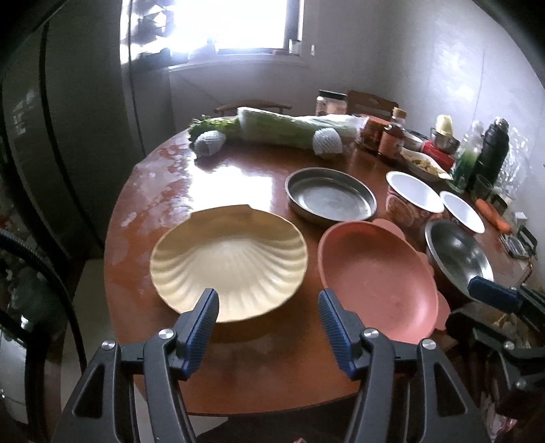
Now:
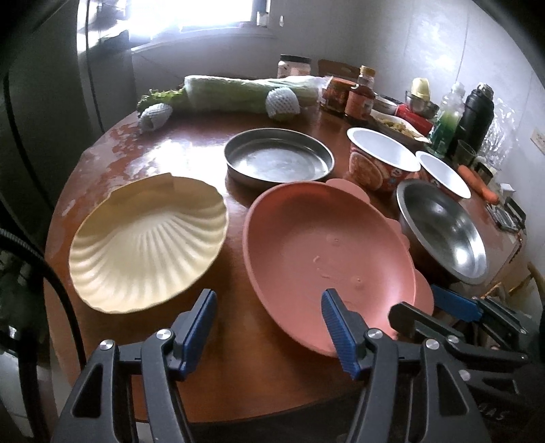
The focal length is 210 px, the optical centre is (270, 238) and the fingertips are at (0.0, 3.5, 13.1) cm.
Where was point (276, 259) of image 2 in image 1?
[336, 283]
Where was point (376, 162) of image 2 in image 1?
[409, 205]
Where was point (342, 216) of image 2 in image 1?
[385, 250]
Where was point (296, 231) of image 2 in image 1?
[351, 262]
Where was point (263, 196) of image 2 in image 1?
[328, 232]
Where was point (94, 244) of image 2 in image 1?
[173, 258]
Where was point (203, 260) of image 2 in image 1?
[288, 285]
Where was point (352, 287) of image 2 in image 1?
[391, 305]
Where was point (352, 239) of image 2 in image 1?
[391, 268]
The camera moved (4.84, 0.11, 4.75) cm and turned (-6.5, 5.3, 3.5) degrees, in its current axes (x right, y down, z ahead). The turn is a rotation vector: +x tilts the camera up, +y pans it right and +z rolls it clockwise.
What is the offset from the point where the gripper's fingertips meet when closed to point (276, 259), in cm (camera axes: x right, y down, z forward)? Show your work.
Match in image 1: (336, 283)
Lens distortion: too large to triangulate
Depth ≈ 16.2 cm
Right of the camera = (x − centre x) × depth ÷ focal length = (276 − 270) × 16.2 ÷ 210 = 0.5 cm
Down from the camera = (y − centre y) × depth ÷ focal length = (259 − 238) × 16.2 ÷ 210 = 1.6 cm
Offset = (right, down, depth) − fingertips = (0.5, 1.6, 16.2) − (0.0, 3.5, 13.1) = (0.5, -1.9, 3.1) cm
Between the fingers? no
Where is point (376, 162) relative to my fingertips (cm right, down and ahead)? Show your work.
Match in image 1: (409, 205)
Lens distortion: too large to triangulate
Depth ≈ 21.0 cm
Right of the camera ≈ 12.3 cm
Down from the camera ≈ -8.8 cm
Offset = (right, down, depth) − fingertips = (12.3, -8.8, 21.0) − (0.0, 3.5, 13.1) = (12.3, -12.3, 7.9) cm
Between the fingers? no
